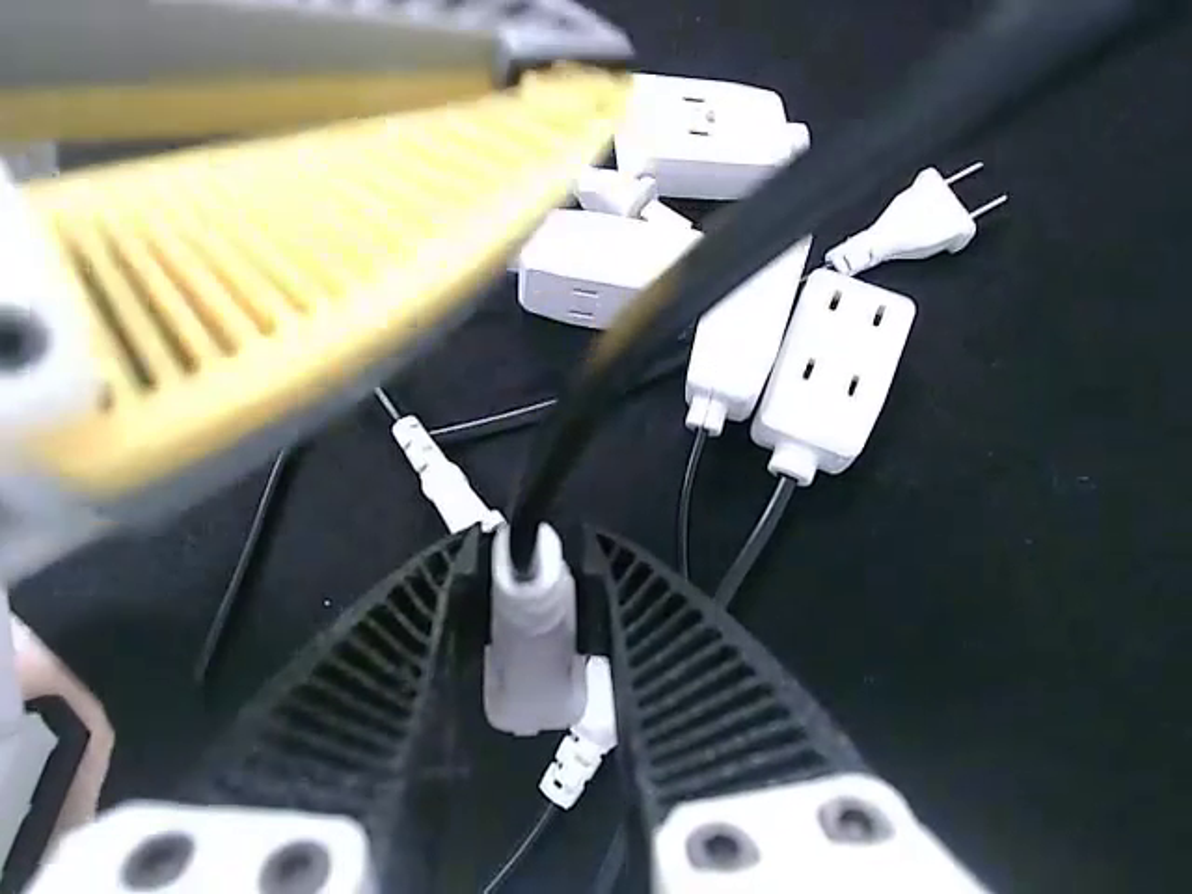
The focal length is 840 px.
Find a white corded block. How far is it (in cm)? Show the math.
Pixel: (585, 265)
Opposite edges: (596, 326), (614, 216)
Apparent span = √((614 − 596)² + (326 − 216)²) = 111 px
Actual span ≈ 3.0 cm
Distance from the camera = focal length × actual span / apparent span = 840 × 3.0 / 111 = 22.7 cm
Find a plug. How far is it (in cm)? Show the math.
Pixel: (924, 222)
Opposite edges: (894, 202), (938, 253)
Apparent span = √((938 − 894)² + (253 − 202)²) = 67 px
Actual span ≈ 2.0 cm
Distance from the camera = focal length × actual span / apparent span = 840 × 2.0 / 67 = 25.1 cm
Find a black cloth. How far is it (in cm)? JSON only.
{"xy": [975, 595], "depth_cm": 21.9}
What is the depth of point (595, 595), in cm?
11.9
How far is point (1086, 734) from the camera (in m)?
0.207
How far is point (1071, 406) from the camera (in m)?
0.235
